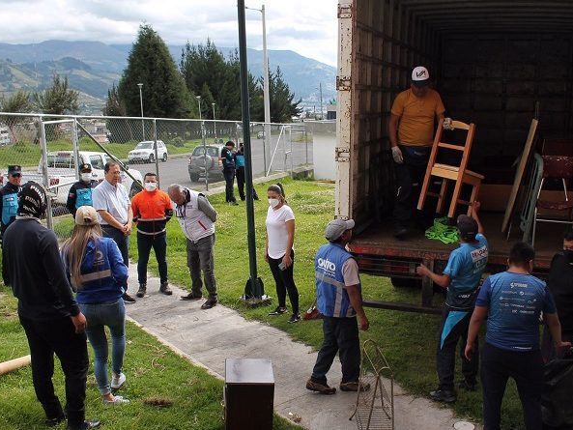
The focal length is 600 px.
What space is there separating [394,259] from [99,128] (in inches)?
515

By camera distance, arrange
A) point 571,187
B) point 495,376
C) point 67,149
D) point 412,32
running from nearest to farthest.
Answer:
point 495,376, point 571,187, point 412,32, point 67,149

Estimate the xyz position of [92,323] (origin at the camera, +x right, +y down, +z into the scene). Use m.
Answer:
(-1.55, 0.86, 4.90)

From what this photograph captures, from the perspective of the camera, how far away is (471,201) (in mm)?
6250

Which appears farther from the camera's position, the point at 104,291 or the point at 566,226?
the point at 566,226

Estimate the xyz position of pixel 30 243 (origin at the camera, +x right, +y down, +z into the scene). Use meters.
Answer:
(-1.81, 0.20, 4.37)

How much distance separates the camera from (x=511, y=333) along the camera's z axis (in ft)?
13.2

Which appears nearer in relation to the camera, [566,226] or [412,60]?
[566,226]

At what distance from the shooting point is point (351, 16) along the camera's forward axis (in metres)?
5.59

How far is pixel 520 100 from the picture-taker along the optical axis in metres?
10.4

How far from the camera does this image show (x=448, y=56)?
1055 cm

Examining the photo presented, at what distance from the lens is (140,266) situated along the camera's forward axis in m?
8.50

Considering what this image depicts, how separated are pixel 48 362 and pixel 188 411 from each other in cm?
117

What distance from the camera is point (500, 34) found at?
400 inches

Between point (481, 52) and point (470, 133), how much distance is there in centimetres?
513

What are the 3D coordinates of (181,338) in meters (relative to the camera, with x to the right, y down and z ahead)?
(-1.19, 1.40, 6.92)

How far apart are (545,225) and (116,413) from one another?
4.83 meters

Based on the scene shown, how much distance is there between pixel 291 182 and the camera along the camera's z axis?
21.8m

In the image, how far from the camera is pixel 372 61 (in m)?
6.50

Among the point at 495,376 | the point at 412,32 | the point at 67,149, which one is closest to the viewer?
the point at 495,376

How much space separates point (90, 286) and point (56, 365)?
60.9 inches

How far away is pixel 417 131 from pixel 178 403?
369cm

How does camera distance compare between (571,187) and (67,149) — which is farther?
(67,149)
